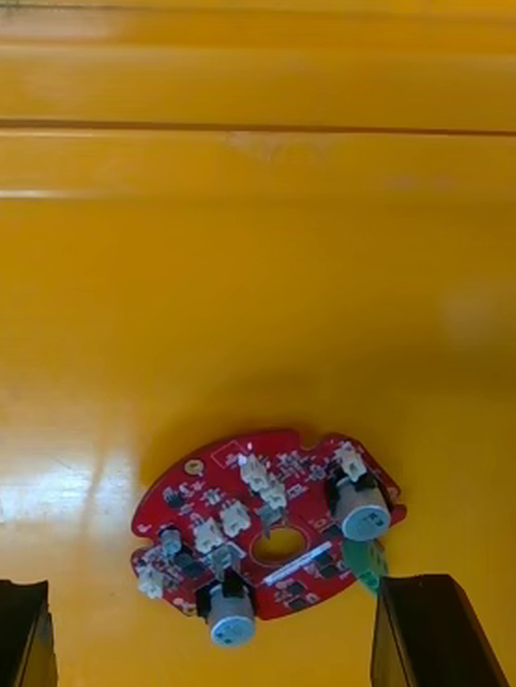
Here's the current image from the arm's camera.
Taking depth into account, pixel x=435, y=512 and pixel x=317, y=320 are 9 cm apart.
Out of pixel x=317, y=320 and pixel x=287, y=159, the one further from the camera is pixel x=317, y=320.
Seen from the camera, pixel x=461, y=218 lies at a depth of 22 cm.
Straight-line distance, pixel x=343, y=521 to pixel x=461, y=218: 10 cm.
